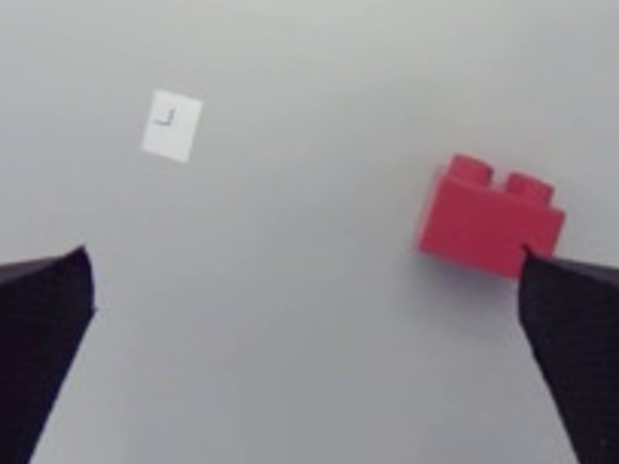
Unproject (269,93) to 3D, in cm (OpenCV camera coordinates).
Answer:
(-1.1, -3.9, 19.2)

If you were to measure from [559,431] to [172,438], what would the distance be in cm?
12.0

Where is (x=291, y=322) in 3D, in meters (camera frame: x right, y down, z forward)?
(-0.005, 0.027, 0.203)

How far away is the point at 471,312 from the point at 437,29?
0.08 m

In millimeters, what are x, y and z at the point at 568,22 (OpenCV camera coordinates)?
(73, -56, 177)

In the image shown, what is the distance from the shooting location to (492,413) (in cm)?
19.9

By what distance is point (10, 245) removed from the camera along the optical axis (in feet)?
0.70

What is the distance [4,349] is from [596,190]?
159 mm

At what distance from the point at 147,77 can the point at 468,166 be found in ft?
0.31

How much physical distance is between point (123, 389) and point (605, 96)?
171 millimetres

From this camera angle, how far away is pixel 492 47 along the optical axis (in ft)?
0.59

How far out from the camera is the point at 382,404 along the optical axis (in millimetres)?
203

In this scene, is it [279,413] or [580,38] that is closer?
[580,38]

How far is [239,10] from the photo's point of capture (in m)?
0.19

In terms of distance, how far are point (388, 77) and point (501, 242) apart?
58 millimetres

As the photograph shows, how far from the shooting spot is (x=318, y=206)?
195mm

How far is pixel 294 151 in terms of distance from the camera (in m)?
0.19

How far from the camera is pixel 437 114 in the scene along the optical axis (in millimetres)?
186

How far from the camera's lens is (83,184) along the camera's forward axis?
20.4 cm

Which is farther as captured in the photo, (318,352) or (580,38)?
(318,352)
